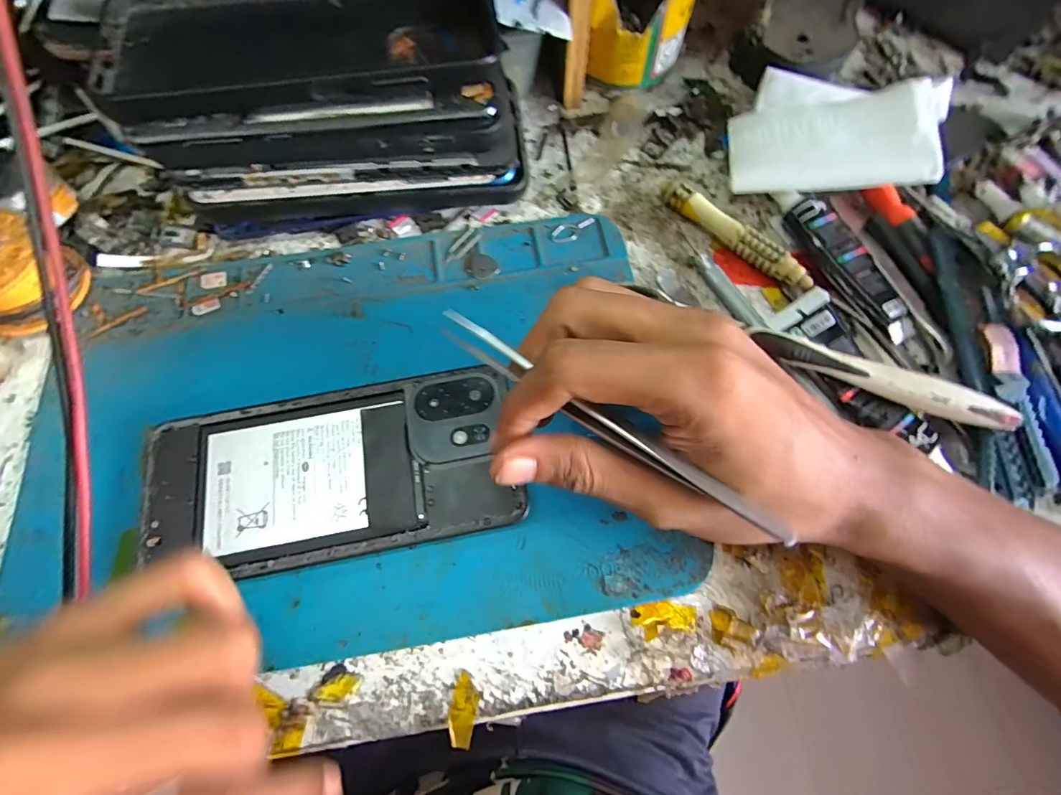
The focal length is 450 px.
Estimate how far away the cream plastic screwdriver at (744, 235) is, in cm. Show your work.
Opposite edges: (665, 189), (812, 287)
Actual span across the view ~ 9.5 cm
Span in pixels = sqrt((812 - 665)**2 + (287 - 189)**2) = 177 px
Distance from the camera = focal length * actual span / span in pixels = 450 * 9.5 / 177 = 24.2 cm
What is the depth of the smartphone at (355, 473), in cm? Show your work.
Opposite edges: (140, 560), (522, 490)
Actual span across the view ~ 16.8 cm
Span in pixels = sqrt((522 - 140)**2 + (560 - 490)**2) = 388 px
Distance from the camera = focal length * actual span / span in pixels = 450 * 16.8 / 388 = 19.5 cm
